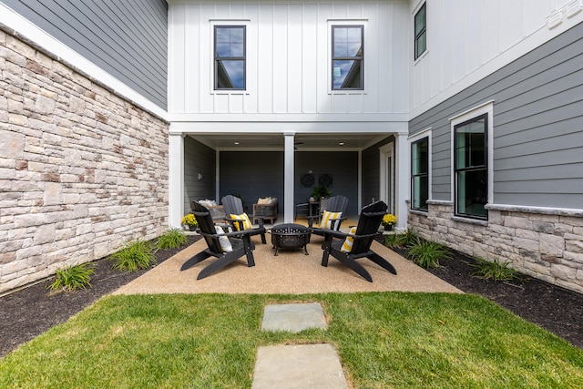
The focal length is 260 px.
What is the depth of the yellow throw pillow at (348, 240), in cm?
379.6
